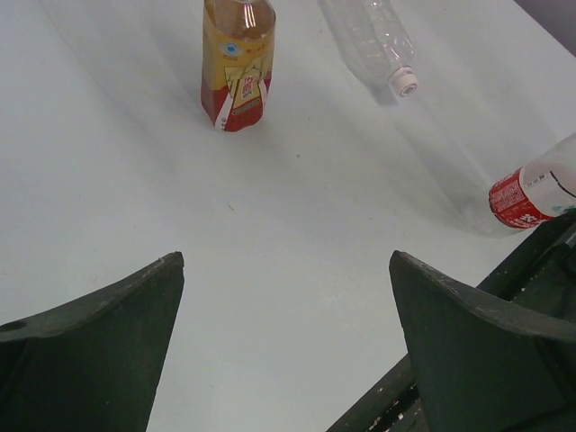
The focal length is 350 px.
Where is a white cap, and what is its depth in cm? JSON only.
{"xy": [402, 81], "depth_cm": 44.1}
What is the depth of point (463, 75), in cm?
52.3
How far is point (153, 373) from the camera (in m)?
0.117
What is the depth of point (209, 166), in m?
0.399
